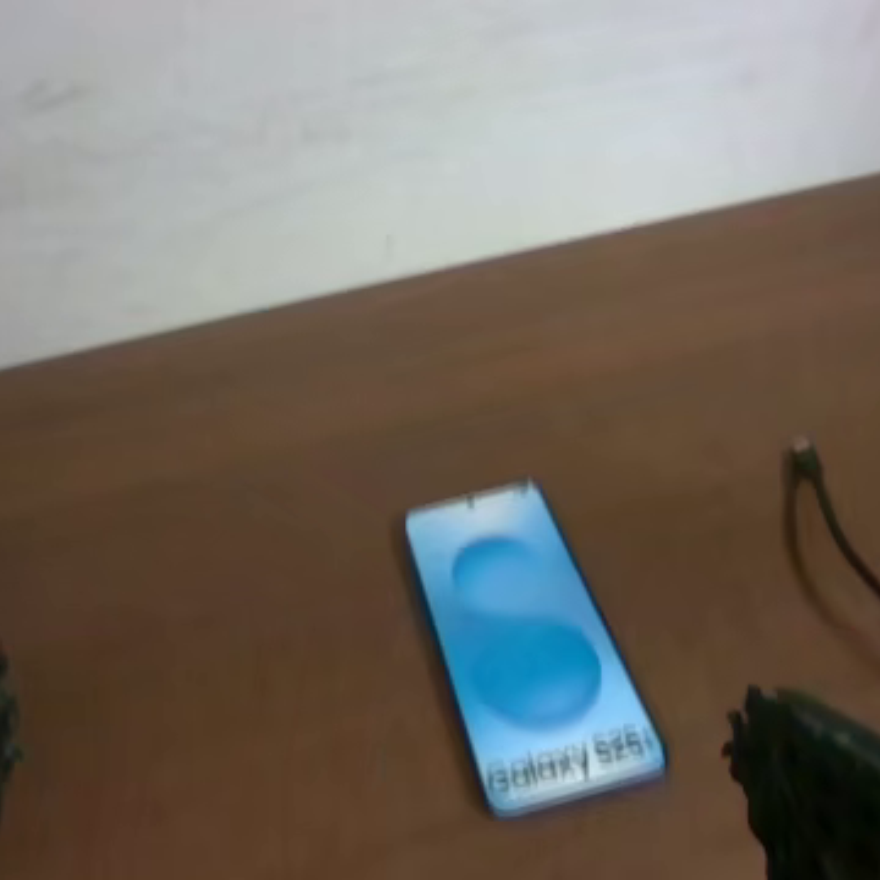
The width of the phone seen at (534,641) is 7.3 cm.
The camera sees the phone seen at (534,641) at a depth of 35.4 cm.
